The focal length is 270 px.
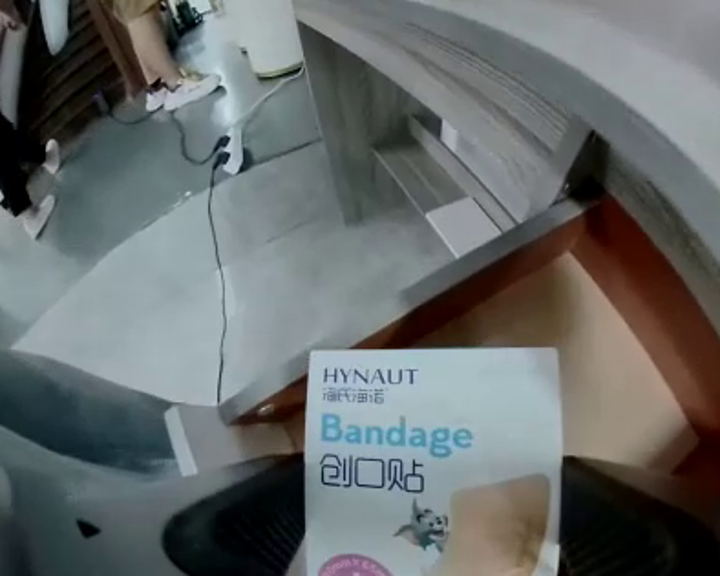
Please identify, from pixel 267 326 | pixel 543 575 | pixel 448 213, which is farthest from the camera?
pixel 267 326

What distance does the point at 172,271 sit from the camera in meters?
0.94

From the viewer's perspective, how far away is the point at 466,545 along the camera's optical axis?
2.26 inches

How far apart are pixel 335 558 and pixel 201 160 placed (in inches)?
42.05

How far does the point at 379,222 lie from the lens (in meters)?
0.99

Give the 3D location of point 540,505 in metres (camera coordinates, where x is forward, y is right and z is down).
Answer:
(0.055, 0.051, 0.065)

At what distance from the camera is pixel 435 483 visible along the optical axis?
0.07m

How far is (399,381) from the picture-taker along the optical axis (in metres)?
0.08

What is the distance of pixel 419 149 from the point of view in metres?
0.74

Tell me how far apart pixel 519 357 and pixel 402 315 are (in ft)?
0.19

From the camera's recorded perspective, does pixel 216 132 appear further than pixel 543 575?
Yes

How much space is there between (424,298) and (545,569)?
115 mm

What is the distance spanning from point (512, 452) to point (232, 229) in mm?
1002

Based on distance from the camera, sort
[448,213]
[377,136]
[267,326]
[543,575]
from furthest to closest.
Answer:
[267,326], [377,136], [448,213], [543,575]

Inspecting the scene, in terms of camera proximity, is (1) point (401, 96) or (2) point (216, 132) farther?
(2) point (216, 132)

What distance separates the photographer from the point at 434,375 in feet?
0.26

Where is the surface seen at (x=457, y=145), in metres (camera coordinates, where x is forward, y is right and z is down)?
(0.612, 0.219, -0.351)

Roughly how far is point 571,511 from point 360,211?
0.98 metres

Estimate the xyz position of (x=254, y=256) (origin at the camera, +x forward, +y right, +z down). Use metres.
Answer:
(1.001, -0.375, -0.114)

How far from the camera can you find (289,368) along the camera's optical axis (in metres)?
0.13

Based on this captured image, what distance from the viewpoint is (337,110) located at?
0.65m

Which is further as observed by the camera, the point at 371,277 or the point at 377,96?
the point at 371,277

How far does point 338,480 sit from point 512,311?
0.15 metres
